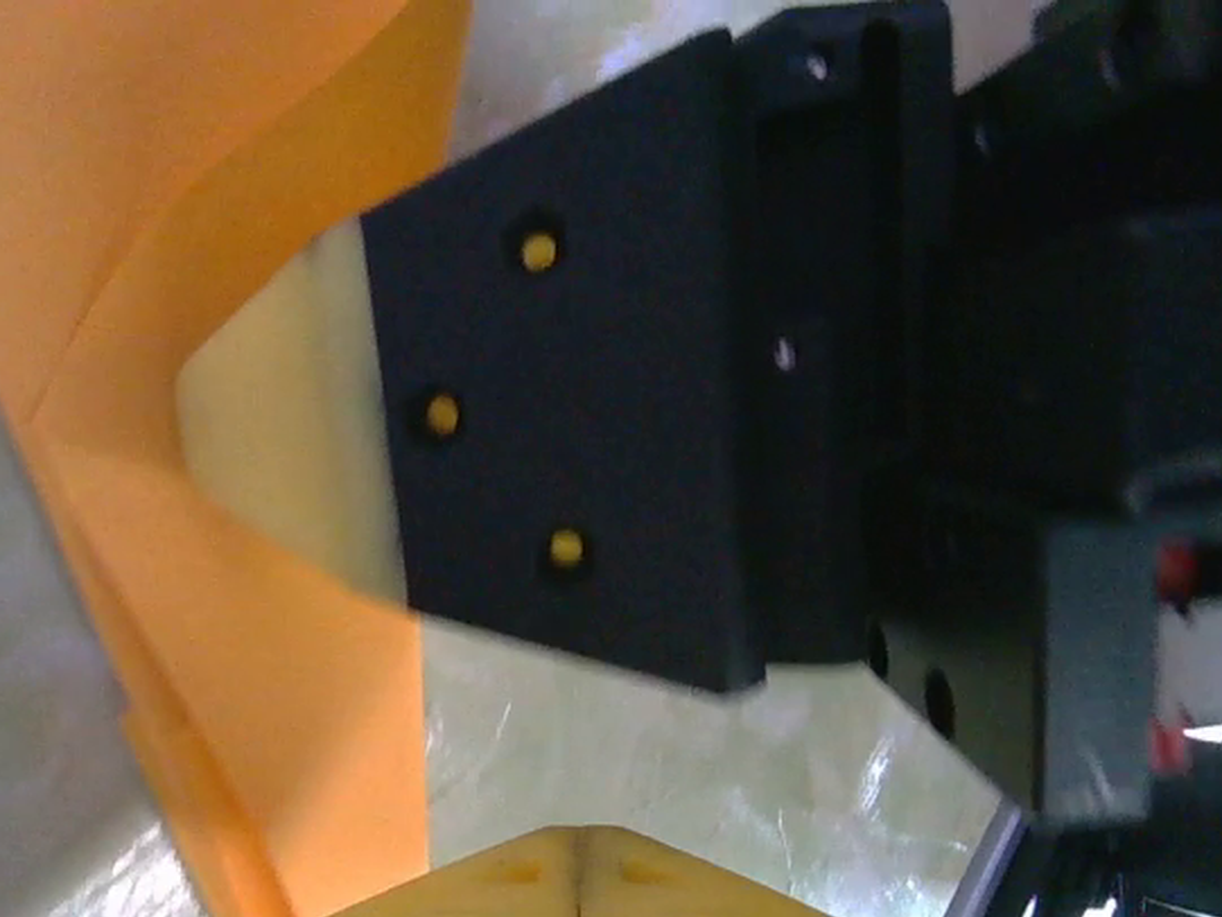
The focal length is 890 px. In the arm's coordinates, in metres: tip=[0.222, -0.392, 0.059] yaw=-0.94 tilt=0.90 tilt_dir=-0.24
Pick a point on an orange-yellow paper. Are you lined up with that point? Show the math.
Orange-yellow paper: pixel (114, 163)
Going straight down, the gripper lands at: (363, 748)
Gap right in the image ≈ -0.037 m
Gap up in the image ≈ 0.074 m
Image right, in the arm's axes = (cos(yaw), sin(yaw)) = (cos(-0.94), sin(-0.94)) = (0.590, -0.808)
Image up, in the arm's axes = (-sin(yaw), cos(yaw)) = (0.808, 0.590)
Move = gap right * image right + gap up * image up = -0.037 * (0.590, -0.808) + 0.074 * (0.808, 0.590) = (0.038, 0.074) m
New position = tip + move = (0.222, -0.392) + (0.038, 0.074) = (0.260, -0.318) m
Length of the move = sqrt(0.038^2 + 0.074^2) = 0.083 m
Lined up (within 0.02 m)? 0.083 >= 0.02, so no
